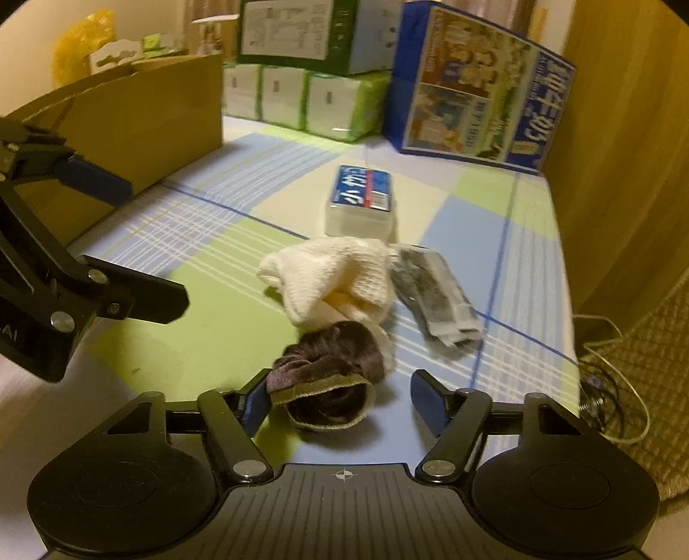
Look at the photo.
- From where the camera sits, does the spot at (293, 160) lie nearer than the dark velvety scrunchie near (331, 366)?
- nope
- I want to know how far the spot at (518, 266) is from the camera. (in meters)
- approximately 0.276 meters
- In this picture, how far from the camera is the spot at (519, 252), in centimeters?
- approximately 29.3 centimeters
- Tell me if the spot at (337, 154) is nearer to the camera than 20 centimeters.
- nope
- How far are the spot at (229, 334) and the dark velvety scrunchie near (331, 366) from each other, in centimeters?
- approximately 9.5 centimeters
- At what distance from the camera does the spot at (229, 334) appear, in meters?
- approximately 0.189 meters
